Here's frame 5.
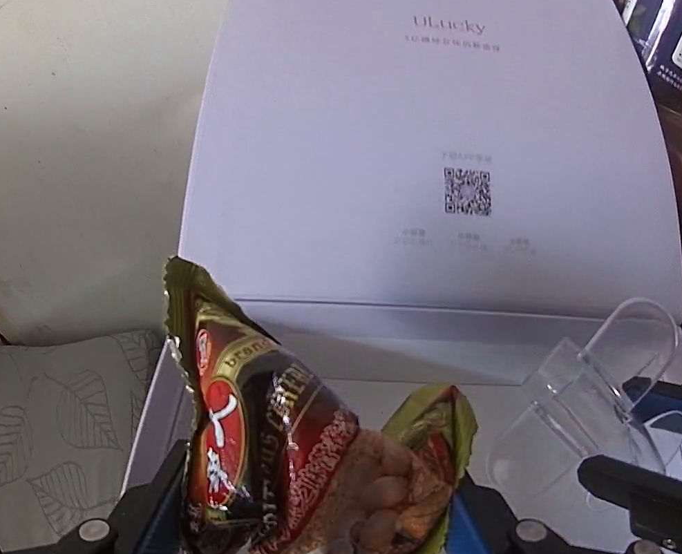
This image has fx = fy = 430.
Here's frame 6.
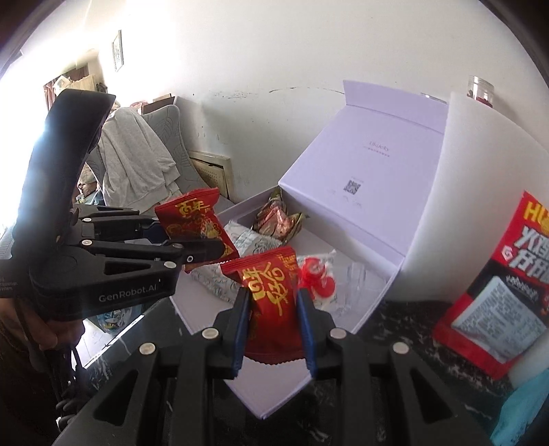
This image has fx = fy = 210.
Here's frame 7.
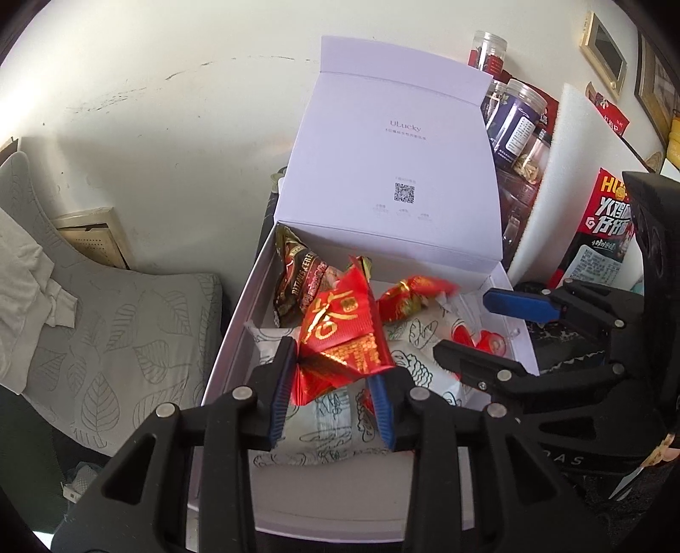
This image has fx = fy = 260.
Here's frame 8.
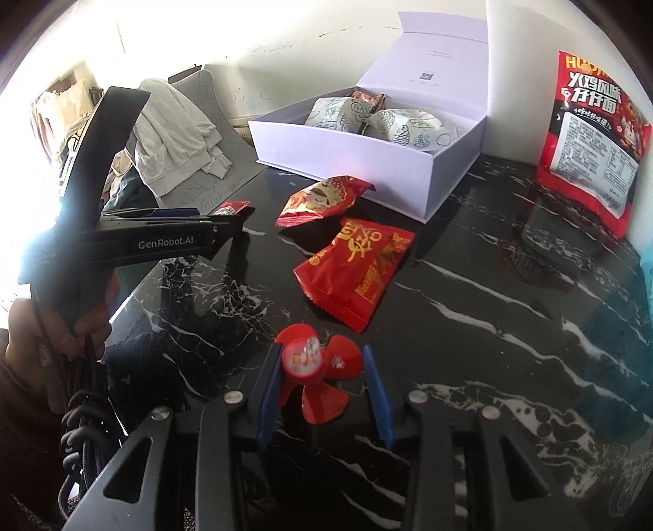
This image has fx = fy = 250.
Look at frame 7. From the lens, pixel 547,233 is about 18.3 centimetres away.
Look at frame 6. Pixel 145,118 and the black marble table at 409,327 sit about 102.4 centimetres from each other.
